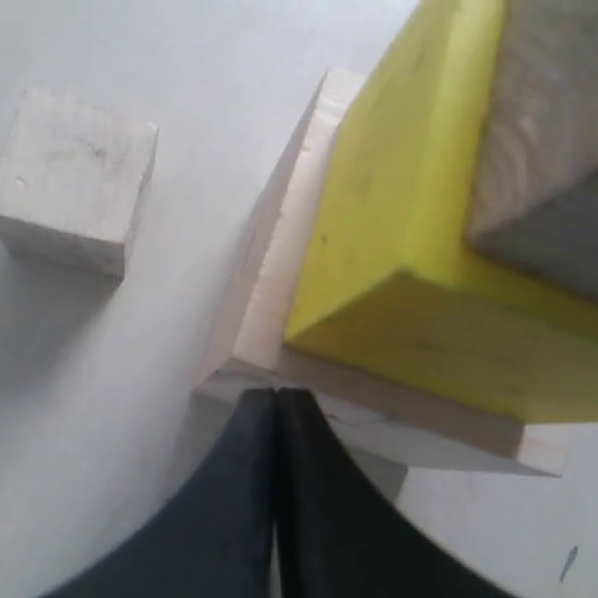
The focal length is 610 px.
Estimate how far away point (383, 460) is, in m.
0.210
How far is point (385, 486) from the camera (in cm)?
20.8
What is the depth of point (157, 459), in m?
0.193
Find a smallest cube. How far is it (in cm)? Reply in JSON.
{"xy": [69, 189], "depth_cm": 17.1}
